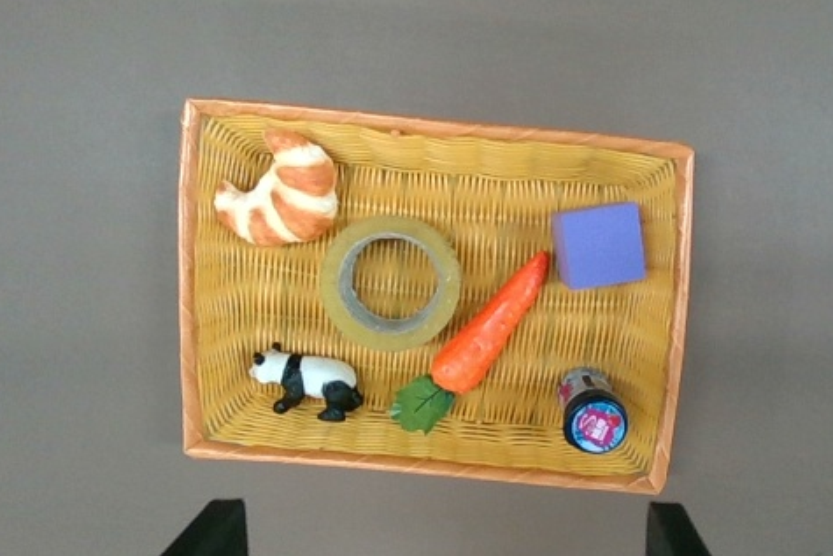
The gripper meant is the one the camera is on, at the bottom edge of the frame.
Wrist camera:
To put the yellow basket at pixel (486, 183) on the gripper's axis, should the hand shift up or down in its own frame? up
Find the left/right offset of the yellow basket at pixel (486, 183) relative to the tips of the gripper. right: 7mm
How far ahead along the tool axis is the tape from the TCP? 388mm
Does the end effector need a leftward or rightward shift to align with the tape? left
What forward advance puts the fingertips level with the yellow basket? 431mm
